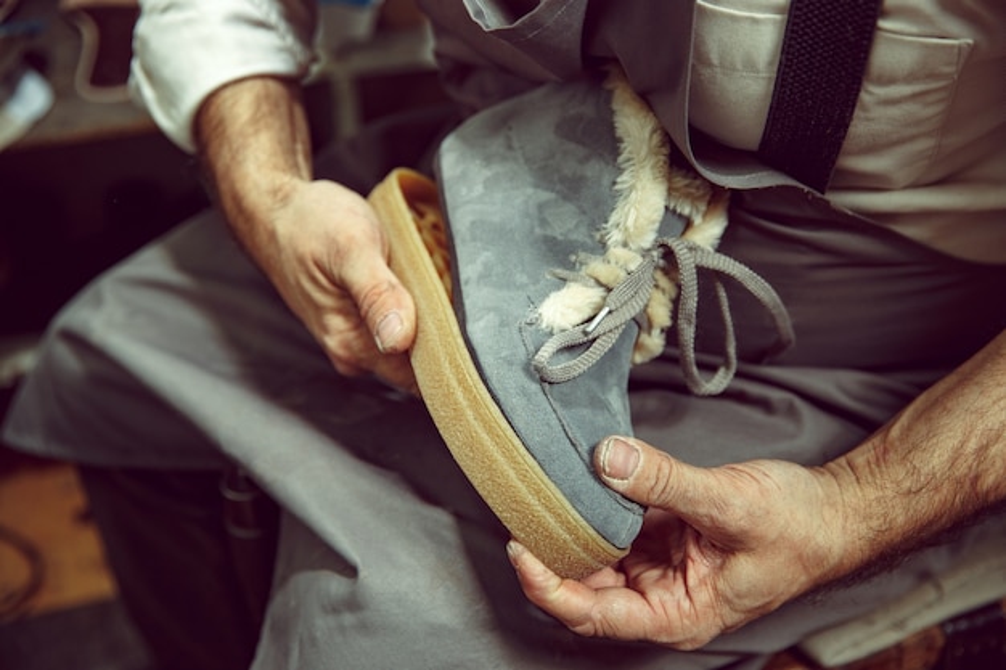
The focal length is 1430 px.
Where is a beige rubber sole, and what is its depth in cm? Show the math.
Pixel: (473, 397)
Opposite edges: (380, 185), (560, 574)
Span in the image = sqrt((560 - 380)^2 + (574 - 185)^2) = 429 px
Physical span: about 22.2 cm
Distance from the camera = focal length * physical span / span in the image = 1430 * 22.2 / 429 = 74.0 cm
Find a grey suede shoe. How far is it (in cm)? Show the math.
Pixel: (550, 301)
Opposite edges: (540, 556), (564, 84)
Span in the image = sqrt((564 - 540)^2 + (556 - 84)^2) = 473 px
Physical span: about 25.5 cm
Distance from the camera = focal length * physical span / span in the image = 1430 * 25.5 / 473 = 77.1 cm
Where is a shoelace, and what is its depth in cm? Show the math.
Pixel: (687, 315)
Opposite edges: (532, 360), (773, 290)
Span in the image = sqrt((773 - 532)^2 + (360 - 290)^2) = 251 px
Physical span: about 13.5 cm
Distance from the camera = focal length * physical span / span in the image = 1430 * 13.5 / 251 = 76.9 cm
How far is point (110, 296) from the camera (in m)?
1.03
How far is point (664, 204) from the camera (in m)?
0.78
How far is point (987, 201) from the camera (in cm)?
79.2
